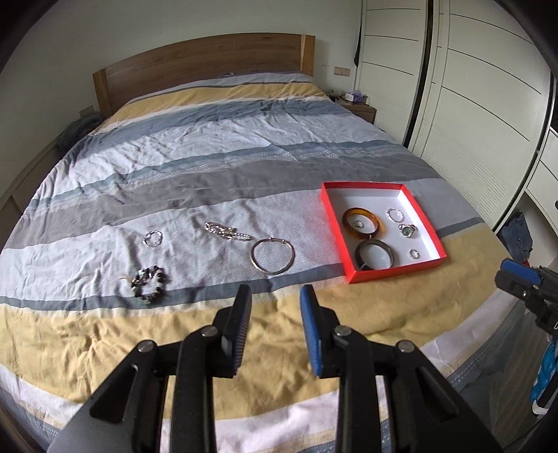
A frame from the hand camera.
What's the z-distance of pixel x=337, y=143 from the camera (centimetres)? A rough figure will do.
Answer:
Around 66 cm
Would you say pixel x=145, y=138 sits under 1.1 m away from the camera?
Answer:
Yes
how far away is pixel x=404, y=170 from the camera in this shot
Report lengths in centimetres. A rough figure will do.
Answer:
Around 55 cm
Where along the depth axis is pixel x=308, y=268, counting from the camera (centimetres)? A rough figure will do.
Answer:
Around 33 cm
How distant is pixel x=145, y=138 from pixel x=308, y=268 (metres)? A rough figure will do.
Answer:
Around 0.86 m
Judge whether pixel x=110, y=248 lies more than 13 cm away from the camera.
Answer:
Yes
